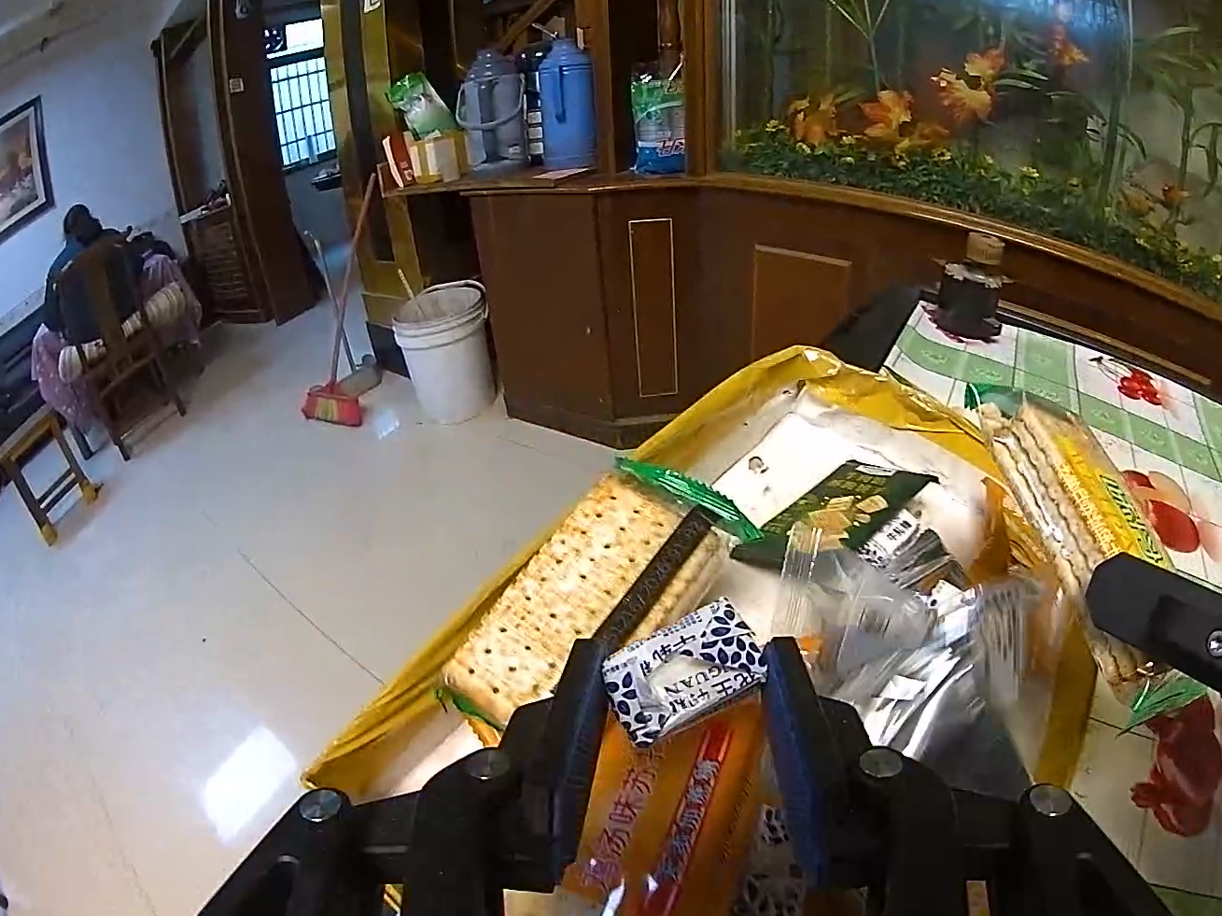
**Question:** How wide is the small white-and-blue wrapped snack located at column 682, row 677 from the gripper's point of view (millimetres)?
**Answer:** To fit around the small white-and-blue wrapped snack located at column 682, row 677, the fingers should spread 20 millimetres.

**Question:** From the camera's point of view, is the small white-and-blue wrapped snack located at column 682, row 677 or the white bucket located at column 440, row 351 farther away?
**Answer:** Comparing the small white-and-blue wrapped snack located at column 682, row 677 and the white bucket located at column 440, row 351, the more distant object is the white bucket.

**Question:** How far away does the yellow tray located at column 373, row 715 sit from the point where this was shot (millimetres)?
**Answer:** From where the picture was taken, the yellow tray located at column 373, row 715 is about 140 millimetres away.

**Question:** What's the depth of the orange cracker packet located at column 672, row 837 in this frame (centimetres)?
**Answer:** From the viewpoint of this photo, the orange cracker packet located at column 672, row 837 is 12.2 centimetres away.

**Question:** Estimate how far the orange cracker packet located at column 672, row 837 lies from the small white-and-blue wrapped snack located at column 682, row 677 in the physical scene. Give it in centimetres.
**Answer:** The vector from the small white-and-blue wrapped snack located at column 682, row 677 to the orange cracker packet located at column 672, row 837 has a length of 4.7 centimetres.

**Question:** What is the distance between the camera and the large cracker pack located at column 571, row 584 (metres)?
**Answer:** From the lens, the large cracker pack located at column 571, row 584 is about 0.167 metres away.

